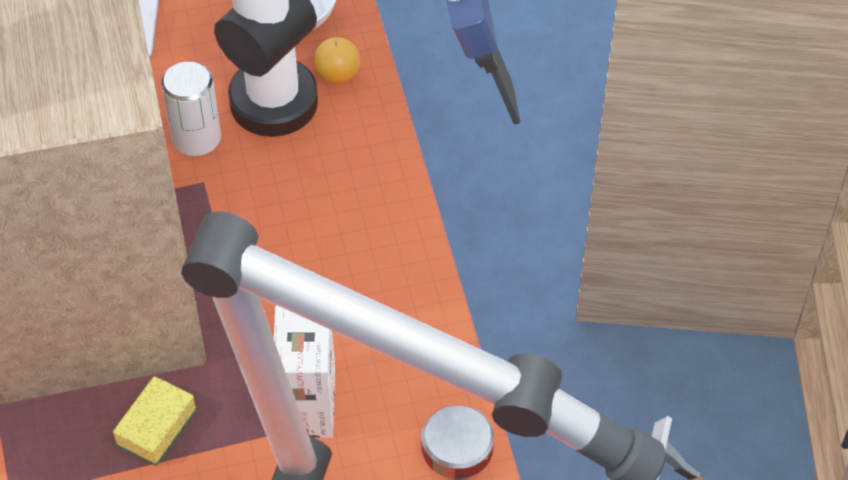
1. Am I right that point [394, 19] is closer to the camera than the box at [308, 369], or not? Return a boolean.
false
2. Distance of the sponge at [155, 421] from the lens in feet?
6.8 feet
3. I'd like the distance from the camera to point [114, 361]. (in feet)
6.9 feet
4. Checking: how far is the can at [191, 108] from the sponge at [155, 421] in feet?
1.4 feet
